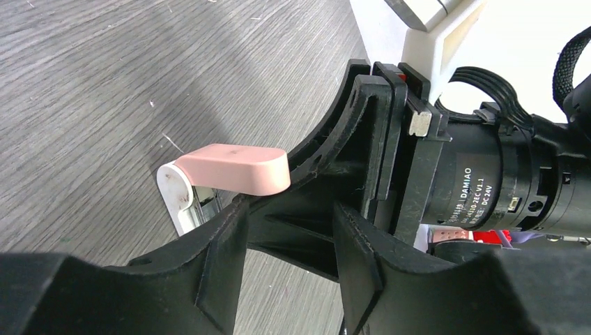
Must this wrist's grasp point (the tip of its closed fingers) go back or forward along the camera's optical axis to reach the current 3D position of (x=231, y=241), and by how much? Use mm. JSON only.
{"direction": "back", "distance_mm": 44}

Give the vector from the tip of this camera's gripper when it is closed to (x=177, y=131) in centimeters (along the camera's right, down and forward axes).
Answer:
(-6.8, -4.0, 2.9)

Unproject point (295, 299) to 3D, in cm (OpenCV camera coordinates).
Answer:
(0.0, 11.3, 26.3)

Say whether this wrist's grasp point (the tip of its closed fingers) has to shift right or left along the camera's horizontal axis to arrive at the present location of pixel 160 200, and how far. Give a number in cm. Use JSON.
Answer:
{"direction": "left", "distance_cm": 7.2}

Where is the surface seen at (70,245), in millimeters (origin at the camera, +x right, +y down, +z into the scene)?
(-97, 33, 129)

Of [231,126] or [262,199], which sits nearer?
[262,199]

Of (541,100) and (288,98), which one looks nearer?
(288,98)

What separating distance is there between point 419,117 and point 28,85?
155 millimetres

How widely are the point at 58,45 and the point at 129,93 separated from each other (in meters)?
0.034

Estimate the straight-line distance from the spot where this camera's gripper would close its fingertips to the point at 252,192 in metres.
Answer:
0.023

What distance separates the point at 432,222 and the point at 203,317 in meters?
0.113

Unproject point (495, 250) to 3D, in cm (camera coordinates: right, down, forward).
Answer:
(2.3, 0.9, 3.5)

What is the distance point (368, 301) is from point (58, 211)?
13.0cm

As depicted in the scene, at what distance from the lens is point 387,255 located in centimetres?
7.8

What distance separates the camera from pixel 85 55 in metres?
0.140

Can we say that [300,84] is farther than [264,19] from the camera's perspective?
Yes

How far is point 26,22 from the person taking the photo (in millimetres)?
123

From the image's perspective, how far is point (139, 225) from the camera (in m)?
0.155

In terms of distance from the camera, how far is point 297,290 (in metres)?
0.267

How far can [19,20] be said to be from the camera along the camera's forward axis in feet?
0.399

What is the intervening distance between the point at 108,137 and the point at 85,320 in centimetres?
13.0

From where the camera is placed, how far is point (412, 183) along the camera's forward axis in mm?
121

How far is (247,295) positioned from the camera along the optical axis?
215mm

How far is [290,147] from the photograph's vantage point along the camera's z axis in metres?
0.279

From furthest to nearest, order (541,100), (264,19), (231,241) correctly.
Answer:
(541,100) → (264,19) → (231,241)

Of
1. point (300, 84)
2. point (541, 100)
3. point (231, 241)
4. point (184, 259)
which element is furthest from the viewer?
point (541, 100)

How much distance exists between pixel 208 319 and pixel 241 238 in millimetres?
46
